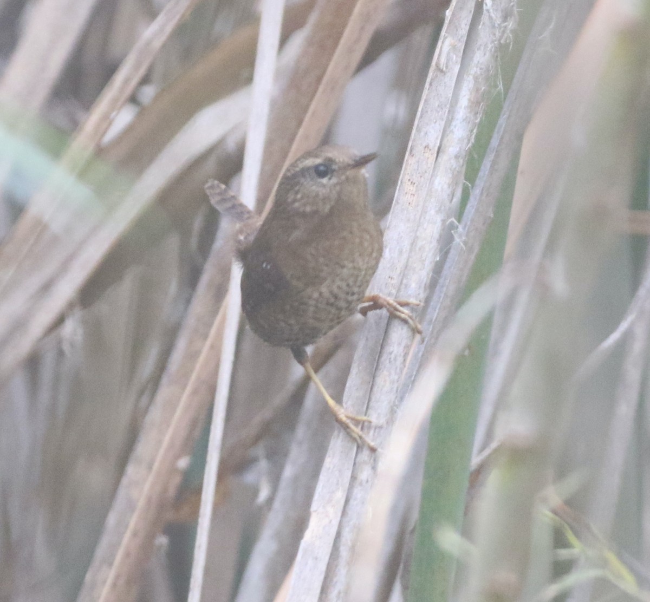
Q: the small brown bird, width
[millimeters] Answer in JSON.
A: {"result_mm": 39}
Q: Depth reading at the small brown bird? [millimeters] Answer in JSON.
A: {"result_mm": 336}
